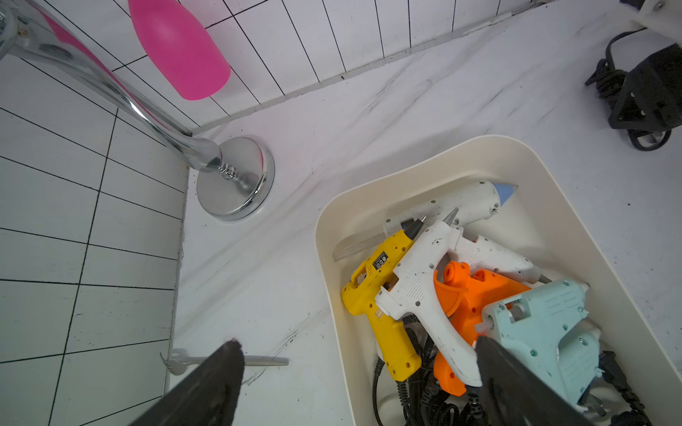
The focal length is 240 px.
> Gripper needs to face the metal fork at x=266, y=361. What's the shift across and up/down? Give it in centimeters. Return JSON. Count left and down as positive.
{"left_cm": 11.5, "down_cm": 22.5}
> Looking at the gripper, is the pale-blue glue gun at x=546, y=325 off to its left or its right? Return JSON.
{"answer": "right"}
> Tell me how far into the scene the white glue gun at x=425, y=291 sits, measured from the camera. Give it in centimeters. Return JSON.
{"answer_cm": 21.2}
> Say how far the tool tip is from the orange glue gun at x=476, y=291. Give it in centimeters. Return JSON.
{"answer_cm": 17.8}
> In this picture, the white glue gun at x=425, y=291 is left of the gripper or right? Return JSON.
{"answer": "right"}
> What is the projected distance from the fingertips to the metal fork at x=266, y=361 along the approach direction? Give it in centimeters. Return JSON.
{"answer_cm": 14.2}
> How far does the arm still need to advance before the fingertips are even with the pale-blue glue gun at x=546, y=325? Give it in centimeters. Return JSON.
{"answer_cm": 7.6}
